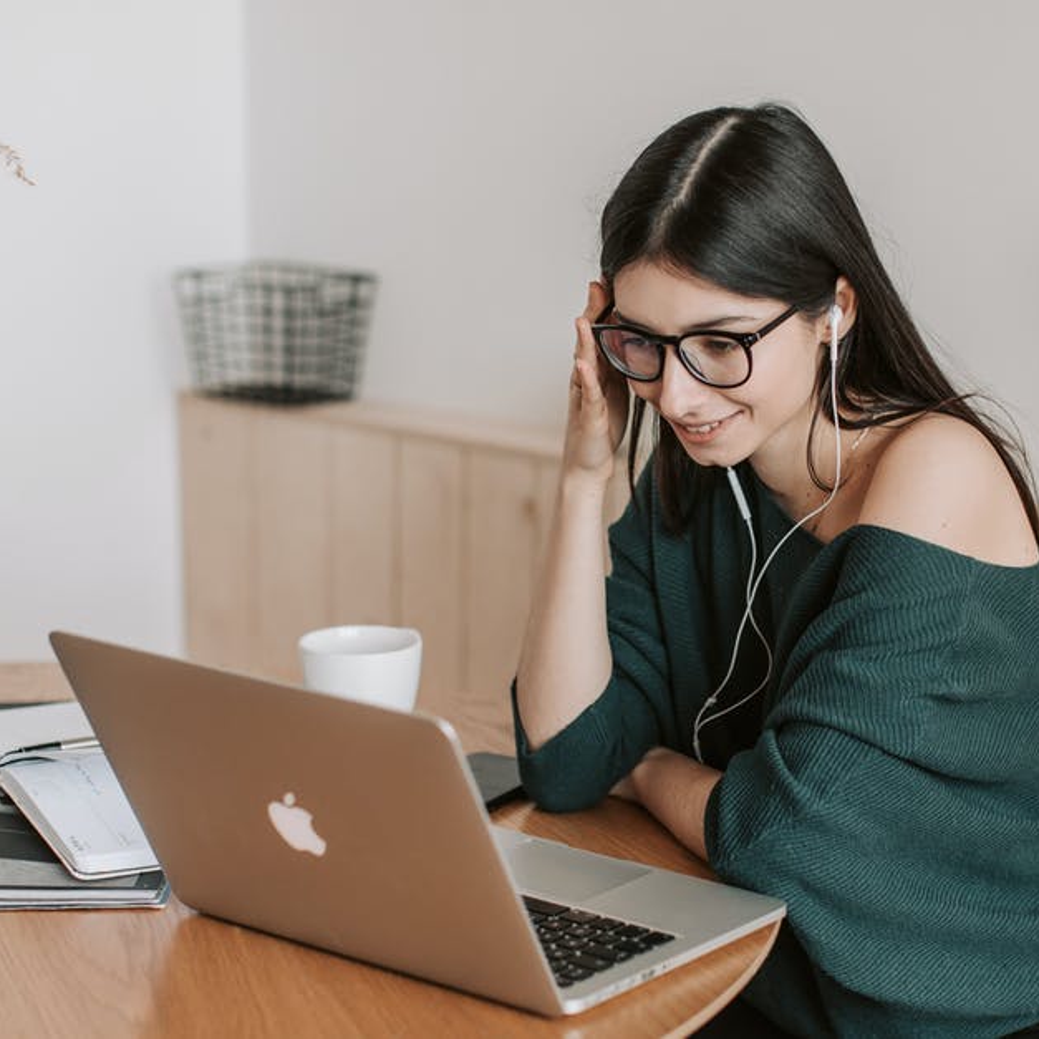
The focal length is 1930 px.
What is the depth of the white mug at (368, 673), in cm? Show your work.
Edge pixels: (299, 663), (423, 663)
Real size: about 9.3 cm
Apparent size = 423 - 299 = 124 px
Distance from the camera = focal length * real size / apparent size = 1930 * 9.3 / 124 = 144.8 cm
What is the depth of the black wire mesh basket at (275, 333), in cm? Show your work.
Edge pixels: (174, 296), (375, 296)
Real size: about 31.1 cm
Apparent size = 375 - 174 = 201 px
Distance from the camera = focal length * real size / apparent size = 1930 * 31.1 / 201 = 298.6 cm
